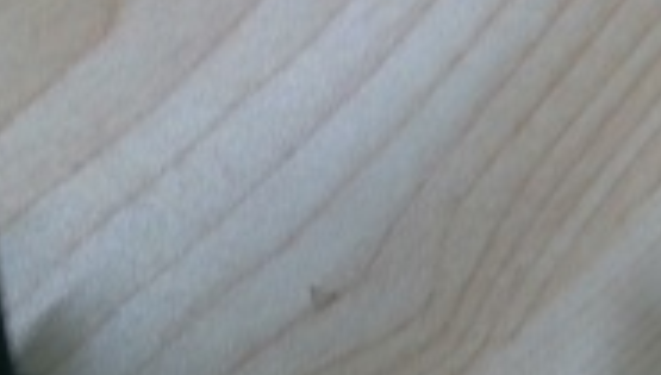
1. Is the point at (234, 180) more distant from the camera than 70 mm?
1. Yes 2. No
1
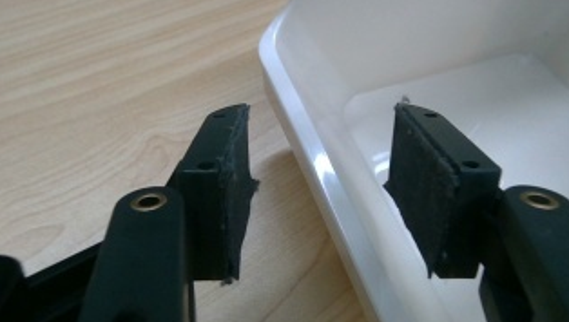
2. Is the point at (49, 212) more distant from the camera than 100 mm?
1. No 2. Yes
2
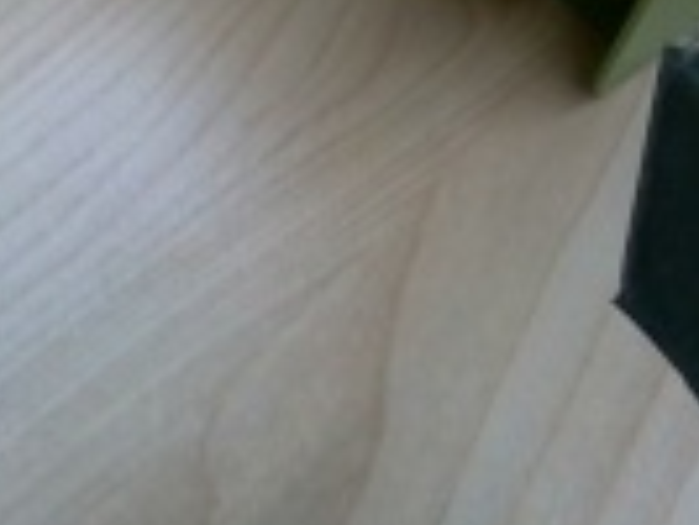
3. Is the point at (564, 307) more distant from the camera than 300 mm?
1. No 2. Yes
1
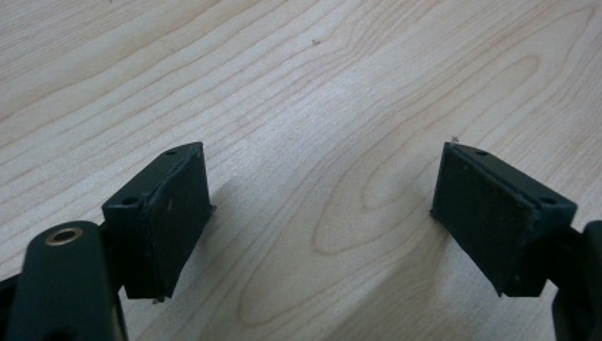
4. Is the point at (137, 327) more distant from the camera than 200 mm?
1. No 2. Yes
1
